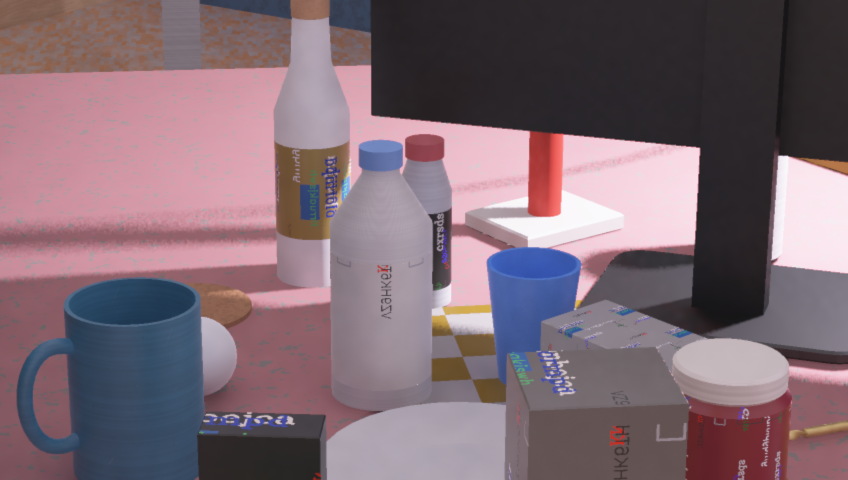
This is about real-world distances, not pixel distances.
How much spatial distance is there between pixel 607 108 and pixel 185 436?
0.453 m

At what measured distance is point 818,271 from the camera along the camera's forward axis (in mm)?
1584

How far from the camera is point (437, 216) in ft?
4.943

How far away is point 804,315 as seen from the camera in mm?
1494

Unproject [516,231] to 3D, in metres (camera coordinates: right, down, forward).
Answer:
(0.078, -0.007, 1.662)

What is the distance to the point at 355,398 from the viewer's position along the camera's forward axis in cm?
135.4

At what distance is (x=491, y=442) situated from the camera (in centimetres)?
129.5

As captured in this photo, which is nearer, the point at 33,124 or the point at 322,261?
the point at 322,261

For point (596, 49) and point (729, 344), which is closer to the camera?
point (729, 344)

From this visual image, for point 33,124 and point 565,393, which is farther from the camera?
point 33,124

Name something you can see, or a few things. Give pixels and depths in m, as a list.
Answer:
- jar (735,409): 1.048 m
- mug (126,381): 1.211 m

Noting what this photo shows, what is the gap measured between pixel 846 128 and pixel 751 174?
0.252 feet

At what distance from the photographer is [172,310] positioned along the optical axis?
4.191ft

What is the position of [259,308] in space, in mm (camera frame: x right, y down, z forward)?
(-127, 53, 1535)

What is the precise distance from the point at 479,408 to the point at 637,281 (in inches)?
11.15

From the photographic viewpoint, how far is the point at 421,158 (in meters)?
1.495

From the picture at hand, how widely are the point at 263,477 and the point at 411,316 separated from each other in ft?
0.864

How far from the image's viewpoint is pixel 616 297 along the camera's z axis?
60.16 inches
